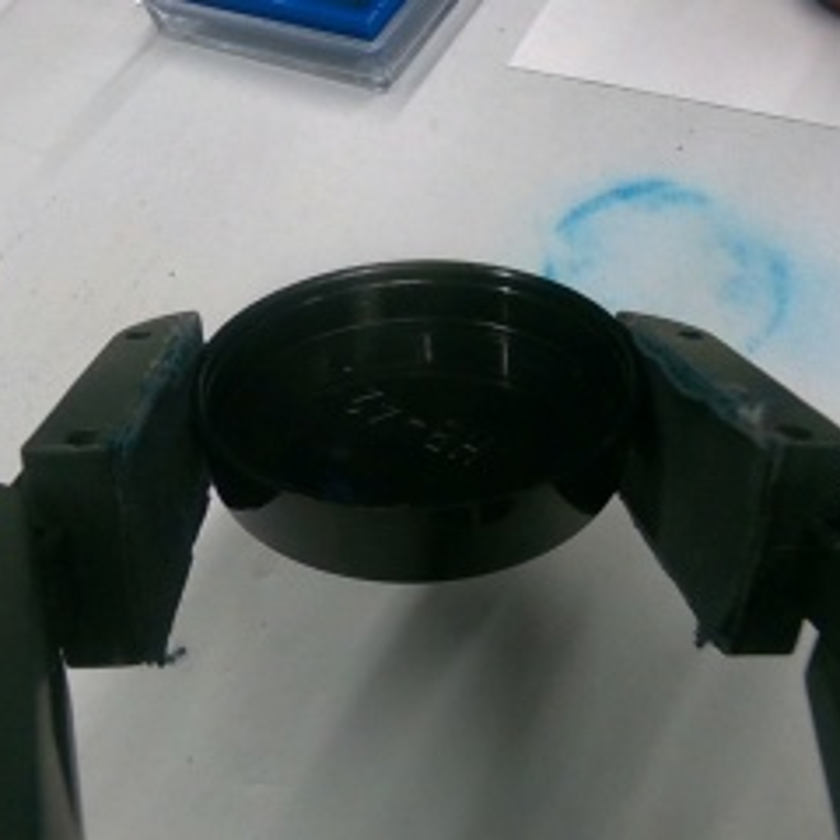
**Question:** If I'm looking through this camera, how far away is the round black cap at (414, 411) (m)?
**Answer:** That's 0.095 m.

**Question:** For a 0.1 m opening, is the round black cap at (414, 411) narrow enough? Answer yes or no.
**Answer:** Yes

